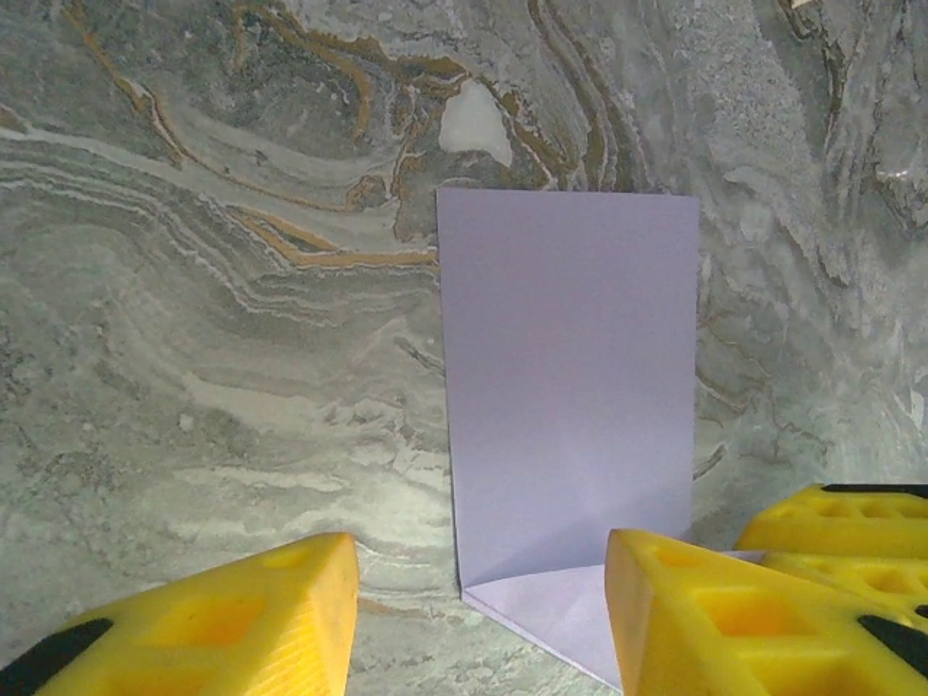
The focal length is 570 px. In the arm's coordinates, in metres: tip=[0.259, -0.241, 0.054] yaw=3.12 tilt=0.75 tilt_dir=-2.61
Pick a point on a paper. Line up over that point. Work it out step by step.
Paper: pixel (569, 289)
Spot straight below the gripper: (365, 497)
Error right in the picture ~ 0.061 m
Error up in the picture ~ 0.045 m
Picture right, in the arm's axes = (cos(yaw), sin(yaw)) = (cos(3.12), sin(3.12)) = (-1.000, 0.022)
Picture up, in the arm's axes = (-sin(yaw), cos(yaw)) = (-0.022, -1.000)
Move = error right * picture right + error up * picture up = 0.061 * (-1.000, 0.022) + 0.045 * (-0.022, -1.000) = (-0.062, -0.044) m
New position = tip + move = (0.259, -0.241) + (-0.062, -0.044) = (0.197, -0.285) m
Length of the move = sqrt((-0.062)**2 + (-0.044)**2) = 0.076 m
Lined up before the move (within 0.02 m)? 0.076 >= 0.02, so no
